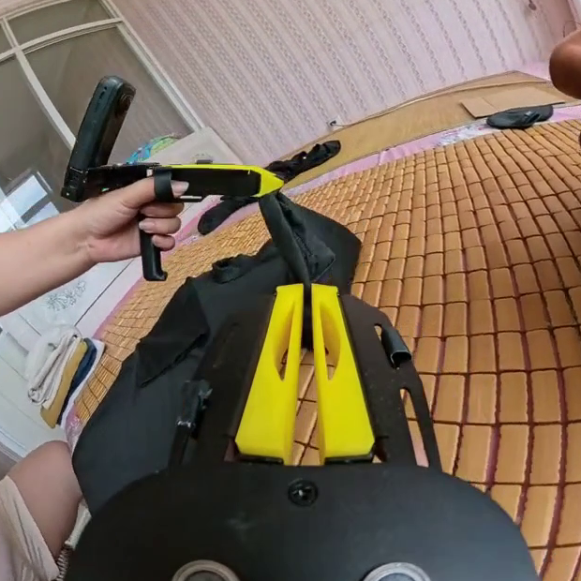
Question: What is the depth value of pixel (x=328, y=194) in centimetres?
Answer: 63.1cm

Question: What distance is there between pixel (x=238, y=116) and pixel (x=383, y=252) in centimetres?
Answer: 189.8cm

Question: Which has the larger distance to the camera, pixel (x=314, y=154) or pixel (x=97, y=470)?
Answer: pixel (x=314, y=154)

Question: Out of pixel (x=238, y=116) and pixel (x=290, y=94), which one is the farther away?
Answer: pixel (x=238, y=116)

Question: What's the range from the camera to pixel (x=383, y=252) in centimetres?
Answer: 33.9cm

